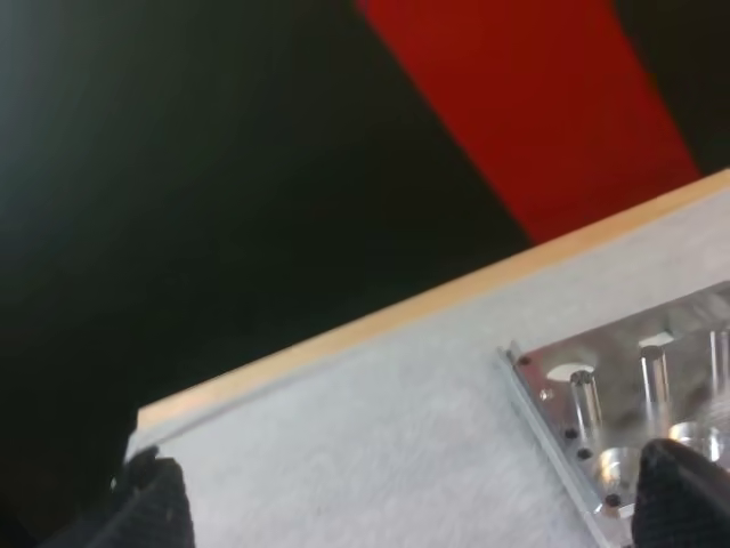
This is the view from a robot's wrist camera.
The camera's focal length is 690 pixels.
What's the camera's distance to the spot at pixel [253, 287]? 112.4 centimetres
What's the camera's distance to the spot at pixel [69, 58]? 90.1 centimetres
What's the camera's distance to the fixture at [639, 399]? 53.1 centimetres
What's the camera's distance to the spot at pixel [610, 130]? 113.0 centimetres
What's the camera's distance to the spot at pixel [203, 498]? 66.6 centimetres
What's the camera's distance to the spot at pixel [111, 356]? 112.6 centimetres
